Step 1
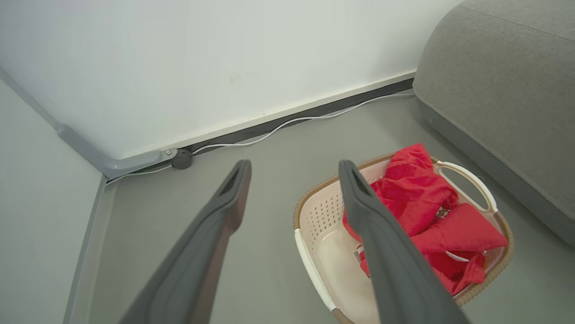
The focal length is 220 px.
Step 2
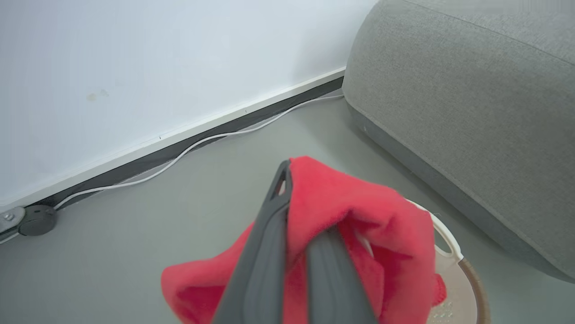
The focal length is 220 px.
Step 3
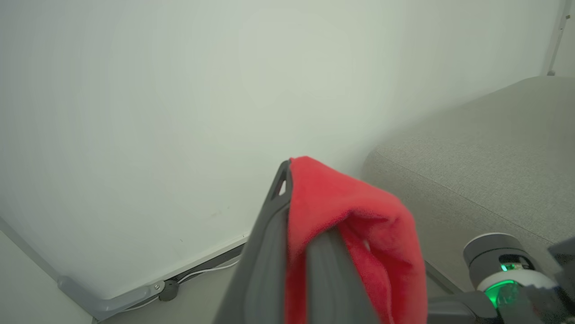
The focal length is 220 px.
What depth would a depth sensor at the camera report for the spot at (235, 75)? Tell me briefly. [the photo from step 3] 524 millimeters from the camera.
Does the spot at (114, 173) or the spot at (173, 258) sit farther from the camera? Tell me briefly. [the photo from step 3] The spot at (173, 258), by depth.
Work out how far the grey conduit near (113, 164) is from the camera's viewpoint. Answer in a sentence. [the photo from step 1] The grey conduit near (113, 164) sits about 536 millimeters away.
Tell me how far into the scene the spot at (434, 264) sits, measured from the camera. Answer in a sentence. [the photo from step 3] The depth is 491 millimeters.
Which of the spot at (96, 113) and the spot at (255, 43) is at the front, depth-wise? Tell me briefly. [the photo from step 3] Closer: the spot at (96, 113)
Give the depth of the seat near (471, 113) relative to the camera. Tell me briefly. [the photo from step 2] Depth: 282 millimeters.
